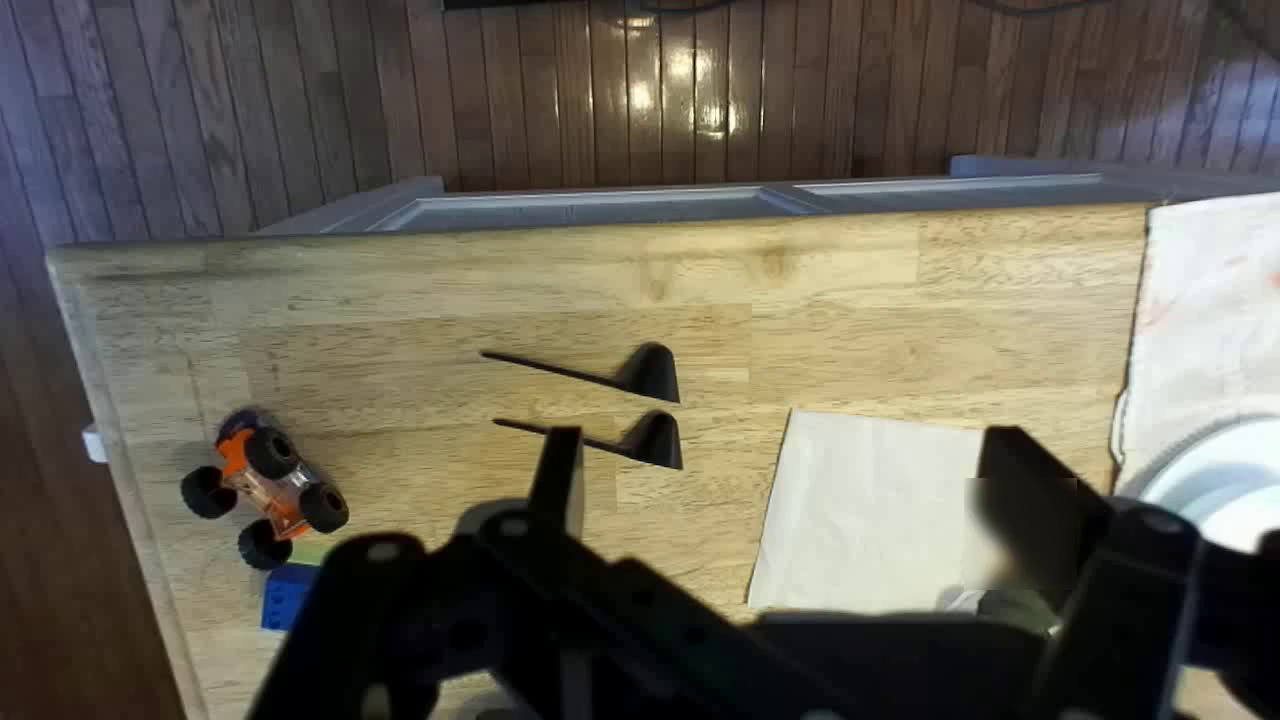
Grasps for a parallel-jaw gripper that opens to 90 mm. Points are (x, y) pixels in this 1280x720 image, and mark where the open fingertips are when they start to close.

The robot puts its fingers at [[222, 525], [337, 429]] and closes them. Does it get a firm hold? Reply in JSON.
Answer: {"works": true}

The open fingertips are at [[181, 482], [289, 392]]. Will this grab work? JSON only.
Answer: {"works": true}

